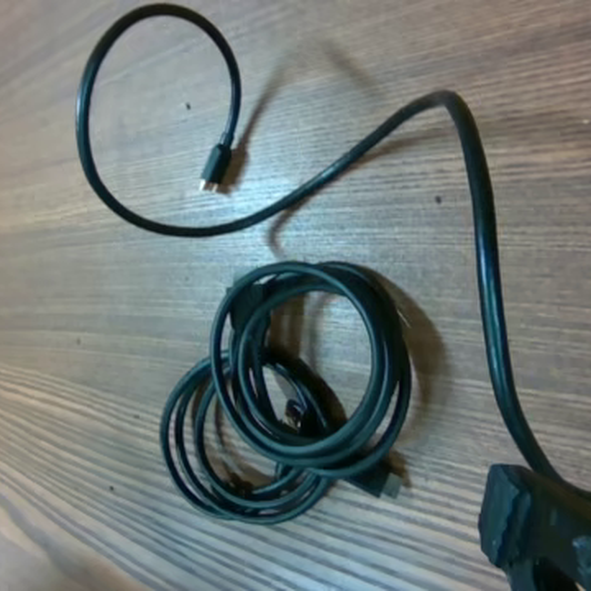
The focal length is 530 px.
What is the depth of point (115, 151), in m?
0.378
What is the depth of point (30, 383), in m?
0.442
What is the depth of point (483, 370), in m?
0.220
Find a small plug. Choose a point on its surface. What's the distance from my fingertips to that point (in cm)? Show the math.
Where the fingertips would meet: pixel (237, 490), depth ≈ 9.5 cm
Small plug: pixel (214, 173), depth ≈ 30.5 cm
Forward = object depth − fingertip depth = 30.5 − 9.5 = 21.0 cm
Right of the fingertips ≈ -1.4 cm
Down from the fingertips ≈ -10.4 cm
Total distance = √(forward² + right² + down²) = √(21.0² + (-1.4)² + (-10.4)²) = 23.5 cm
